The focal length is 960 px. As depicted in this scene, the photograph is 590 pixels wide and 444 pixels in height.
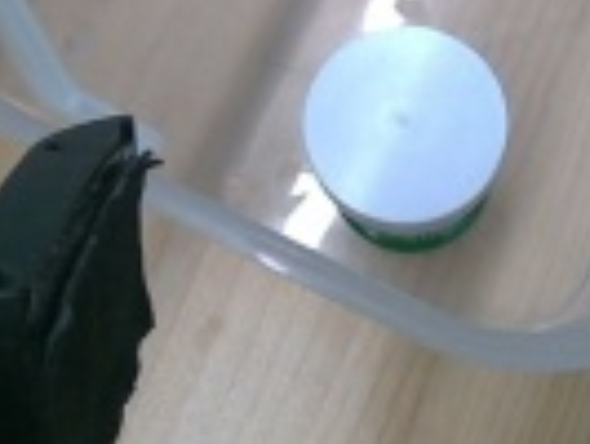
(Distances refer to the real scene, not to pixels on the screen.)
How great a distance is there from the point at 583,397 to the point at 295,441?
0.068 metres

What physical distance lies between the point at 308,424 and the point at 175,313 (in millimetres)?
43

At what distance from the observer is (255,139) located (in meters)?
0.248

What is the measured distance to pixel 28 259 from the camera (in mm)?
75

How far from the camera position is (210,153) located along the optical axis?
249 millimetres

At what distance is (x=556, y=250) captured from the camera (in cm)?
23.4

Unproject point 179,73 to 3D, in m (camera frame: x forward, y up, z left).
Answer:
(0.253, 0.040, 0.031)

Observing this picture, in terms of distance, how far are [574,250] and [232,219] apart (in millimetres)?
84

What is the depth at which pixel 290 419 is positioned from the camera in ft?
0.775

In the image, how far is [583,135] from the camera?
0.779 feet

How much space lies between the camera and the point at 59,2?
26.1 cm

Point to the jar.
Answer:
(405,135)

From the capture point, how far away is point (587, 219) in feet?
0.769

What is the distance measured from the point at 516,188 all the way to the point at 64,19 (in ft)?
0.423

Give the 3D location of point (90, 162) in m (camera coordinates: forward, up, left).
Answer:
(0.092, 0.006, 0.019)
